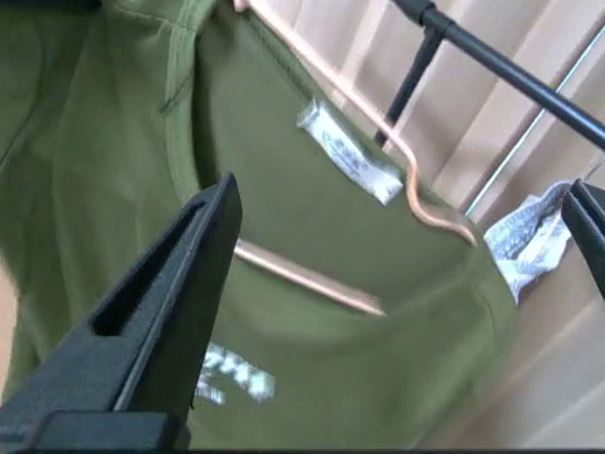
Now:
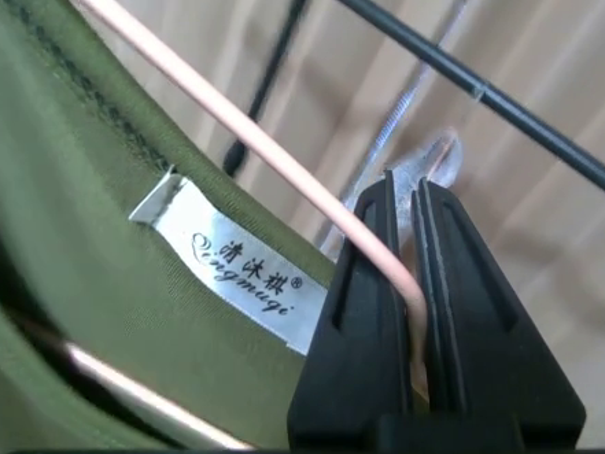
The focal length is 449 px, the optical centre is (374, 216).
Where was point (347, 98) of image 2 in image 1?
[457, 136]
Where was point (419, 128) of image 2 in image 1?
[530, 172]
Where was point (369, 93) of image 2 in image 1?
[480, 132]
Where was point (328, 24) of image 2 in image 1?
[441, 65]
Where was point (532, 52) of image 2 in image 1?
out of view
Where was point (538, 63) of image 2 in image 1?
out of view
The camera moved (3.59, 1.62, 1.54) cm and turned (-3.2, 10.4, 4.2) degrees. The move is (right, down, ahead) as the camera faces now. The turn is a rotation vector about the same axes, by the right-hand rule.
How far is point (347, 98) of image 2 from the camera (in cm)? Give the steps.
In image 1: (457, 136)
Lens distortion: small
Corrected for the turn = (457, 136) rotated by (3.2, -10.4, -4.2) degrees = (368, 108)
Shift in x = 368 − 347 = 21 px
Pixels from centre = 368 − 374 = -6 px
Depth = (focal length × move right − pixels from centre × move ahead) / shift = (449 × 3.59 − (-6) × 1.54) / 21 = (1611.91 − (-9.24)) / 21 = 1621.15 / 21 = 77.2 cm
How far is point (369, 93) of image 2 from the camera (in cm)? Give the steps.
In image 1: (480, 132)
Lens distortion: small
Corrected for the turn = (480, 132) rotated by (3.2, -10.4, -4.2) degrees = (390, 104)
Shift in x = 390 − 369 = 21 px
Pixels from centre = 390 − 374 = 16 px
Depth = (focal length × move right − pixels from centre × move ahead) / shift = (449 × 3.59 − 16 × 1.54) / 21 = (1611.91 − 24.64) / 21 = 1587.27 / 21 = 75.6 cm
